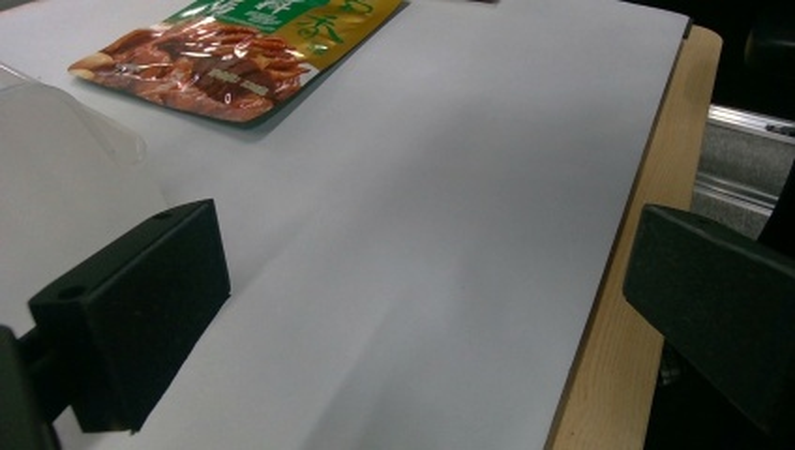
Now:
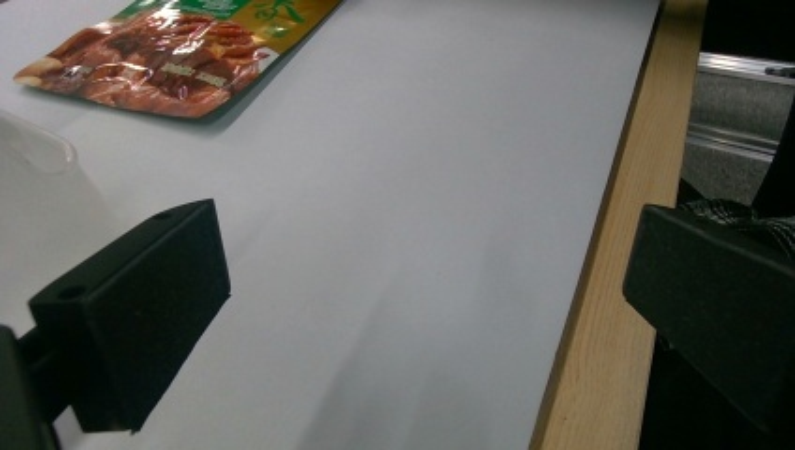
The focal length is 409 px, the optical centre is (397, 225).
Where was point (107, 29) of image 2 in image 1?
[158, 31]
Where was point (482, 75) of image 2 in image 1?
[508, 109]
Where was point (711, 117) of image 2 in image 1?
[712, 166]
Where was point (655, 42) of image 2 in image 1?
[669, 93]
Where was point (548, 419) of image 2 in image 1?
[557, 432]
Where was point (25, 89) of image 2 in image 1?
[77, 80]
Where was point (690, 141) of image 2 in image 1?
[691, 188]
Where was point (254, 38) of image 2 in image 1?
[295, 53]
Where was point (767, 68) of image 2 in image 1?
[768, 125]
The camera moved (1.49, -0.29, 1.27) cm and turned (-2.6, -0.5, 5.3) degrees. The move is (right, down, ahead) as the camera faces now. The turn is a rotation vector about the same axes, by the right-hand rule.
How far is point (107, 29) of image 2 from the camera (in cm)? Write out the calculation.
Match in image 1: (158, 31)
Lens distortion: small
With the camera's turn undone = (158, 31) rotated by (2.6, 0.5, -5.3) degrees = (140, 32)
Shift in x = 140 − 107 = 33 px
Pixels from centre = 140 − 397 = -257 px
Depth = (focal length × move right − pixels from centre × move ahead) / shift = (409 × 1.49 − (-257) × 1.27) / 33 = (609.41 − (-326.39)) / 33 = 935.8 / 33 = 28.4 cm
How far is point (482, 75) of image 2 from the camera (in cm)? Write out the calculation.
Match in image 1: (508, 109)
Lens distortion: small
With the camera's turn undone = (508, 109) rotated by (2.6, 0.5, -5.3) degrees = (501, 78)
Shift in x = 501 − 482 = 19 px
Pixels from centre = 501 − 397 = 104 px
Depth = (focal length × move right − pixels from centre × move ahead) / shift = (409 × 1.49 − 104 × 1.27) / 19 = (609.41 − 132.08) / 19 = 477.33 / 19 = 25.1 cm
